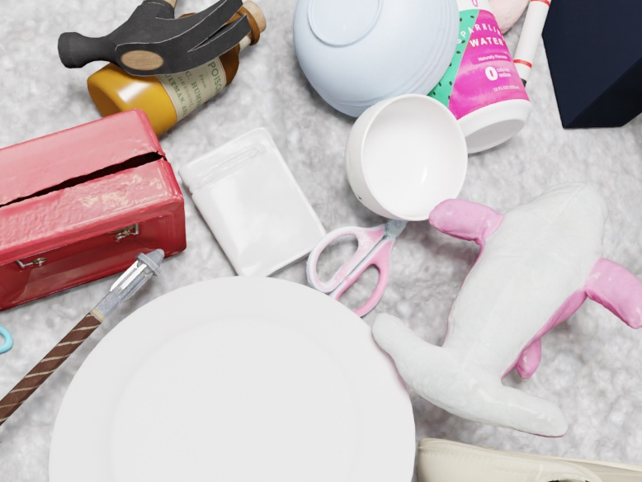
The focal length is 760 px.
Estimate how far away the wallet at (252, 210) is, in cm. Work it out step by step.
Endpoints: (219, 146), (288, 264)
Actual size: about 11.3 cm
Size in the image = sqrt((288 - 219)^2 + (264 - 146)^2) = 137 px
Depth = focal length * actual size / size in the image = 760 * 11.3 / 137 = 62.7 cm
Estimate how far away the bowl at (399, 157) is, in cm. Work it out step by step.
Endpoints: (406, 94), (407, 221)
Actual size: about 10.6 cm
Size in the image = sqrt((407 - 406)^2 + (221 - 94)^2) = 127 px
Depth = focal length * actual size / size in the image = 760 * 10.6 / 127 = 63.4 cm
